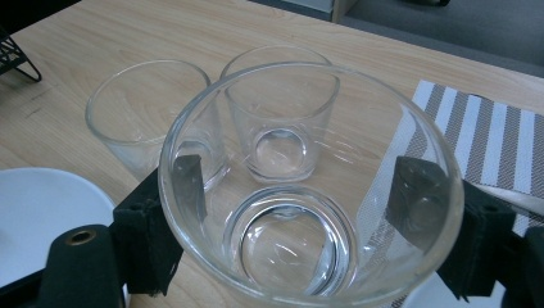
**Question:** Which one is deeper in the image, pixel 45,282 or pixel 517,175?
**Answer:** Of pixel 517,175 and pixel 45,282, the one sitting further away is pixel 517,175.

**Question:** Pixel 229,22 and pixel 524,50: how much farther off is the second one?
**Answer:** Seen from the camera, pixel 524,50 lies further off than pixel 229,22 by about 90.5 cm.

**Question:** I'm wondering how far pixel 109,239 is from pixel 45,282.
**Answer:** A straight line from pixel 45,282 to pixel 109,239 would be 1.3 cm long.

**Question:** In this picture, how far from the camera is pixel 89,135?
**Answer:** Pixel 89,135 is at a depth of 25.9 cm.

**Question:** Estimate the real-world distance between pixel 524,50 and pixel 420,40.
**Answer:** The Euclidean distance from pixel 524,50 to pixel 420,40 measures 45.1 cm.

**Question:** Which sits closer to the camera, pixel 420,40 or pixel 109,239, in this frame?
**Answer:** Of pixel 420,40 and pixel 109,239, the one in front from the camera's view is pixel 109,239.

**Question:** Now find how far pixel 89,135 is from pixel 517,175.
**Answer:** In the real scene, pixel 517,175 and pixel 89,135 are separated by 37.1 cm, point to point.

